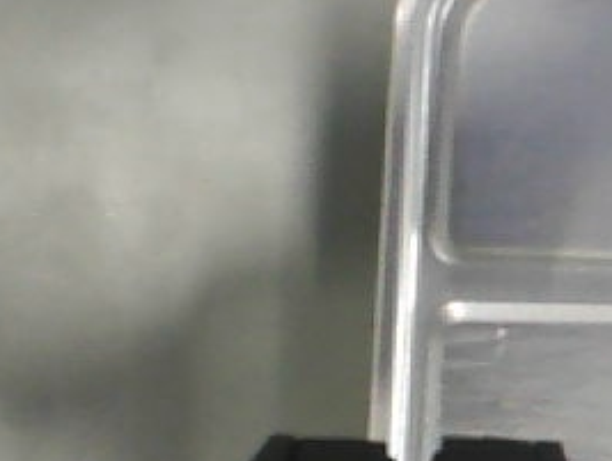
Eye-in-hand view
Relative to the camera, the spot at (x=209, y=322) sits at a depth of 167 millimetres.
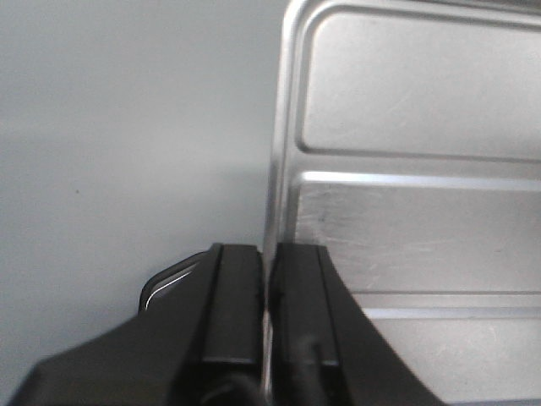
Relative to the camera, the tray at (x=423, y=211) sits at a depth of 138 millimetres.
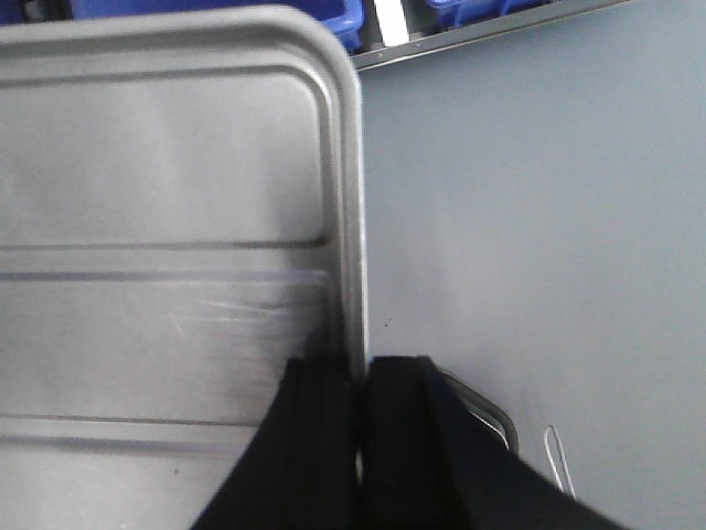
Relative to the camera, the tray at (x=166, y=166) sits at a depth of 119 millimetres.
